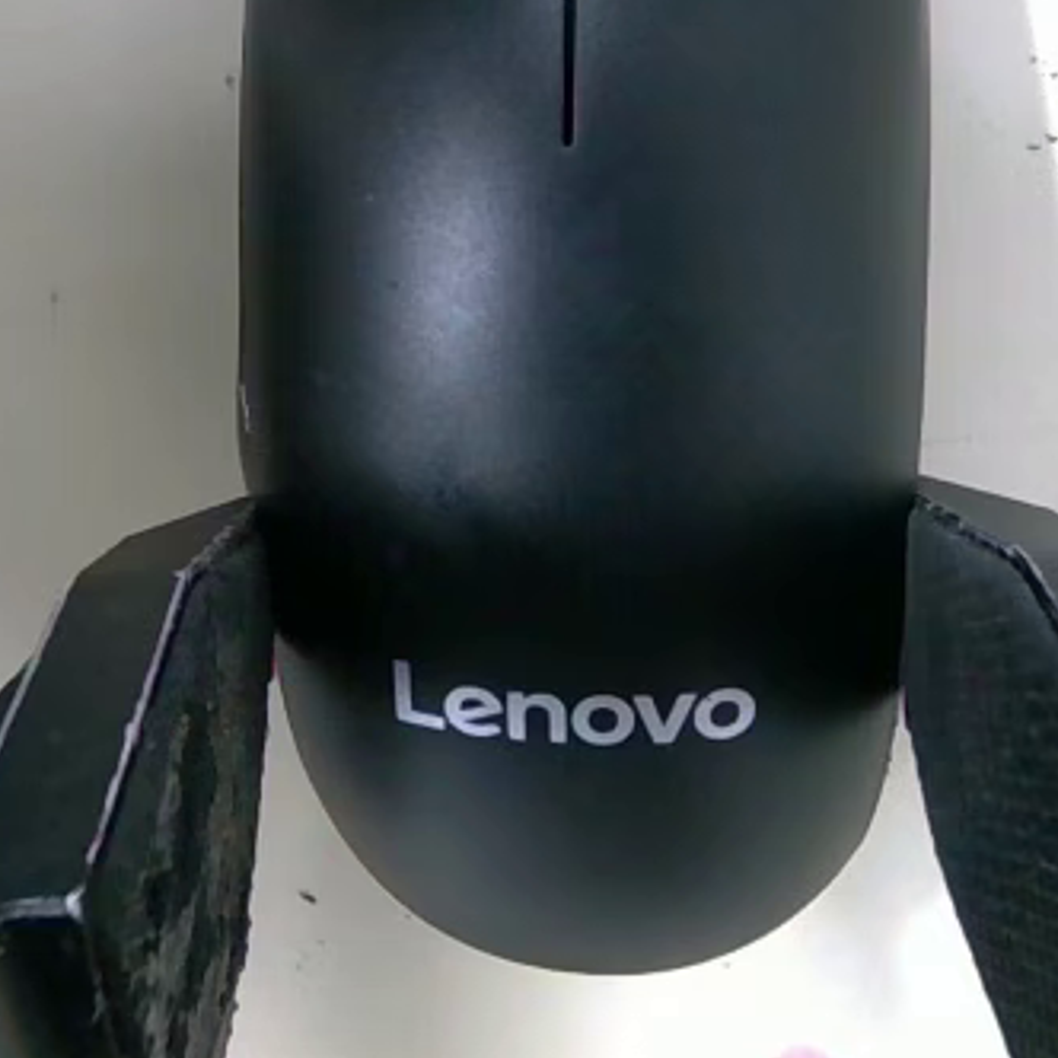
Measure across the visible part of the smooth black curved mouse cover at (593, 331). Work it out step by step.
Real span: about 5.3 cm
Edge pixels: (243, 331), (922, 331)
Apparent span = 922 - 243 = 679 px
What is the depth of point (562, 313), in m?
0.085
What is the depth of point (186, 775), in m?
0.071
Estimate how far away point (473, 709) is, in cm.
8.8
